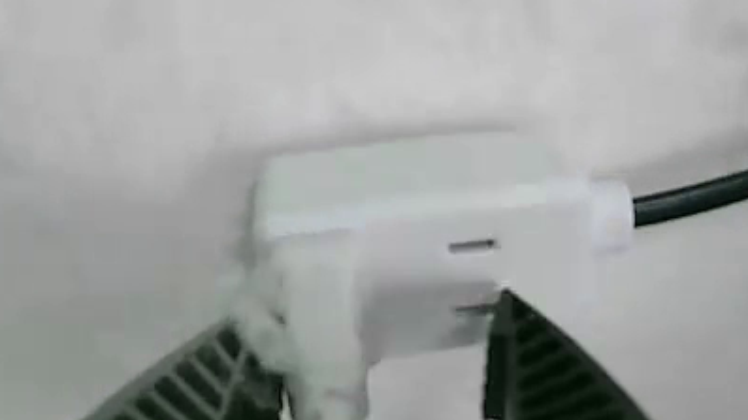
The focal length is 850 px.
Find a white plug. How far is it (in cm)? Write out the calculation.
Location: (392, 243)
Edge pixels: (273, 159), (451, 346)
Size in pixels = sqrt((451 - 273)^2 + (346 - 159)^2) = 258 px
Real size ≈ 4.0 cm
Distance = focal length * real size / size in pixels = 850 * 4.0 / 258 = 13.2 cm
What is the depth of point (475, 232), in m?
0.126
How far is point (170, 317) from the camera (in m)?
0.147
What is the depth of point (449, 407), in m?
0.156
